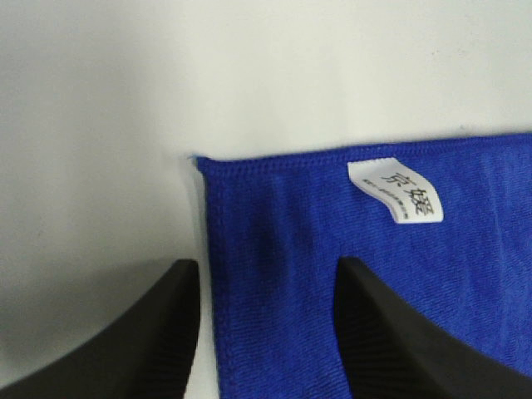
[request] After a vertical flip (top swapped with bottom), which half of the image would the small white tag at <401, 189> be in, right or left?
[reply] Right
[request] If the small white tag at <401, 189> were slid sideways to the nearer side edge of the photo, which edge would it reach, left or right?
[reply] Right
